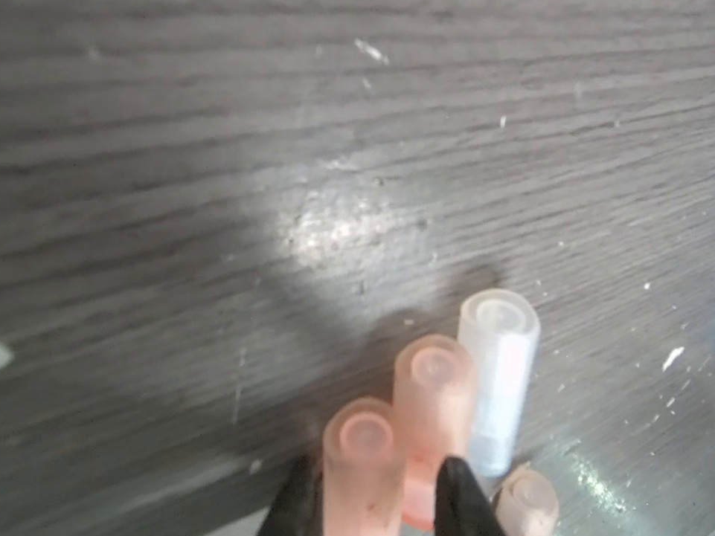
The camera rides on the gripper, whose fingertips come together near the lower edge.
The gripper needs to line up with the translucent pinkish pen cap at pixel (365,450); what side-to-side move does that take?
left by 0.1 cm
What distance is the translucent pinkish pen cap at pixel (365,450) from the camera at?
approximately 9.0 cm
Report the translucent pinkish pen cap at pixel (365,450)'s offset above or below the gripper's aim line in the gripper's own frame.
up by 1.1 cm
